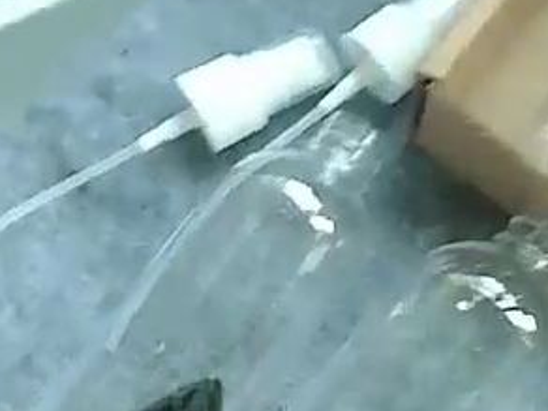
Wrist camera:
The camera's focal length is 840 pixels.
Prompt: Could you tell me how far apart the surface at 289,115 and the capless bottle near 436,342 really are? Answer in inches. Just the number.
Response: 3.0

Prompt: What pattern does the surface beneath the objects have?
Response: A mottled, cloudy grey pattern

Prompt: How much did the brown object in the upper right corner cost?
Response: The price of the brown object cannot be determined from the photo.

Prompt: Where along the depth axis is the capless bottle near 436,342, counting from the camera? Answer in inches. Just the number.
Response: 8.6

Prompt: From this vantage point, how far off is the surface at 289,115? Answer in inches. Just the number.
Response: 9.5

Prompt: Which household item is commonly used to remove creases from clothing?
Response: A clothes iron

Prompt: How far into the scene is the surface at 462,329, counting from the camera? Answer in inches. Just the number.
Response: 8.6

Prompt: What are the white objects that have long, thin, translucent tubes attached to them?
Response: They are pump or spray tops for bottles.

